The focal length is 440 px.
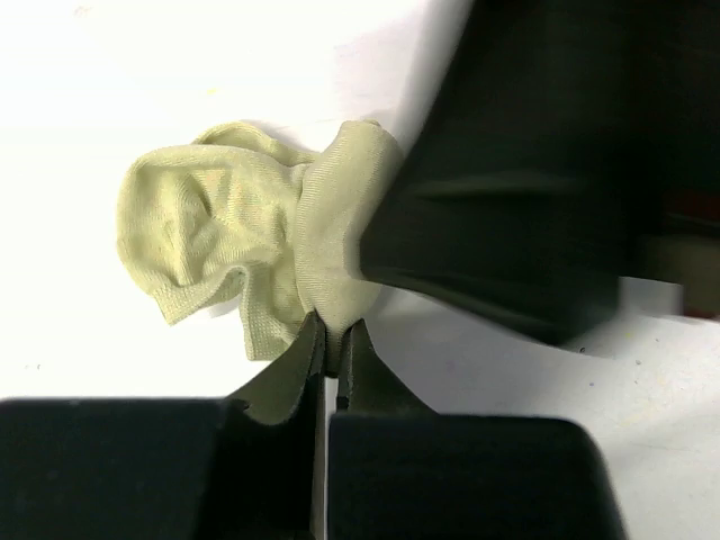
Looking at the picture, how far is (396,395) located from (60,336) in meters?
0.142

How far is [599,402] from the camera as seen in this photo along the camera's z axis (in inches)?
6.43

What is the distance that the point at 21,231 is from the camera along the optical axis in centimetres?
16.3

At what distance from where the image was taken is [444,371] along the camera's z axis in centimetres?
16.3

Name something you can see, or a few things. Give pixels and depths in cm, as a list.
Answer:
- tan sock (215, 249): 15.2 cm

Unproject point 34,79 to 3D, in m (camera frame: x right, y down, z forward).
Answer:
(-0.122, -0.073, 0.164)

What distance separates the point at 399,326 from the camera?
16.3 cm

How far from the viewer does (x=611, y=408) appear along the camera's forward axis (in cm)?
16.3

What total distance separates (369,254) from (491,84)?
2.01 inches

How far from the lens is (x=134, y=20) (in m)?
0.165

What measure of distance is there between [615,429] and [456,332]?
0.070 metres

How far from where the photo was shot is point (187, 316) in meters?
0.149

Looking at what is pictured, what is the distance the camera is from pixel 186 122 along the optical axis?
165 millimetres

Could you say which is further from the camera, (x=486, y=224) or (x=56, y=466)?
(x=486, y=224)

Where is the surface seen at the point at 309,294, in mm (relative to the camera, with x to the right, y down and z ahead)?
(-16, 7, 142)

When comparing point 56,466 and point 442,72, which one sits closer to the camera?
point 56,466

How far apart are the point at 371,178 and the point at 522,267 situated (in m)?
0.074

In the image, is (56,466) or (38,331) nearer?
(56,466)
